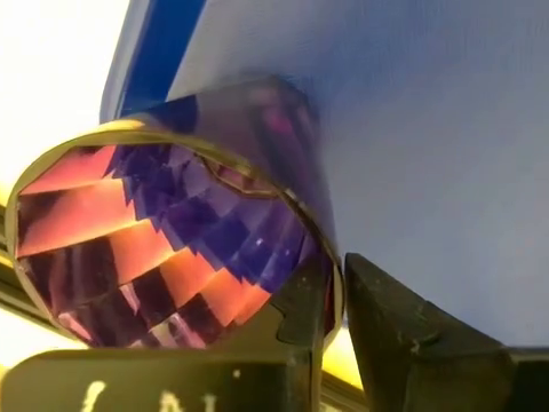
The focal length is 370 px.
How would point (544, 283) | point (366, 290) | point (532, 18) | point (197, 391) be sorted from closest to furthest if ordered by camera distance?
point (197, 391) < point (366, 290) < point (532, 18) < point (544, 283)

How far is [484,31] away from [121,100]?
0.574 ft

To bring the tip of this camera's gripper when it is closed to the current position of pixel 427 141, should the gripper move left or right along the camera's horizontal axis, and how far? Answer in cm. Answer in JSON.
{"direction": "right", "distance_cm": 6.3}

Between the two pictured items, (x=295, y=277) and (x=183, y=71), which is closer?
(x=295, y=277)

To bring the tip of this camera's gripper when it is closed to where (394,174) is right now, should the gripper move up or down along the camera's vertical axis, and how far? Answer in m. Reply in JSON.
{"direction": "up", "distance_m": 0.038}

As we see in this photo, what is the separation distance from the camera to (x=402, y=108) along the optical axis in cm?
18.3

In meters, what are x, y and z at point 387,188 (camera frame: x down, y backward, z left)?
(-0.010, -0.206, -0.064)

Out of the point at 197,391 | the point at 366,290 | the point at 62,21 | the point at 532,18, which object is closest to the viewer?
the point at 197,391

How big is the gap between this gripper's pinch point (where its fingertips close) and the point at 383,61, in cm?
11.5

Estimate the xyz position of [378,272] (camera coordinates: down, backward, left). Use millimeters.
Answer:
(16, -87, -25)

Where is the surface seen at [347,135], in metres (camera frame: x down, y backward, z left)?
(-0.037, -0.194, -0.039)

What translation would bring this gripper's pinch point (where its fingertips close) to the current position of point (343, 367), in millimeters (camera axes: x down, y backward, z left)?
(109, -181, -38)

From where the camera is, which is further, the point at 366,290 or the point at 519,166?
the point at 519,166

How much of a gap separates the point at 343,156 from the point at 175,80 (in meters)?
0.096

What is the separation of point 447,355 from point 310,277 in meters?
0.044

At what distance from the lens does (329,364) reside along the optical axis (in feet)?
0.952

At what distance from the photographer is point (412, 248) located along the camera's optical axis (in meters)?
0.224

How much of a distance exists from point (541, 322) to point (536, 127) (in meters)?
0.144

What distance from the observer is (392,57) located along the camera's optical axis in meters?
0.172

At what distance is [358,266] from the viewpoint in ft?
0.300

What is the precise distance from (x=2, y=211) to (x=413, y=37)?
270 millimetres

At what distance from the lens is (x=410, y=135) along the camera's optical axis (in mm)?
189

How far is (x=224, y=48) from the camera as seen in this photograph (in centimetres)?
18.1

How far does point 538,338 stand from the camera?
24.7 centimetres

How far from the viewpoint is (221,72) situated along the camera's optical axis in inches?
7.35

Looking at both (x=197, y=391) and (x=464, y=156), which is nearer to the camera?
(x=197, y=391)
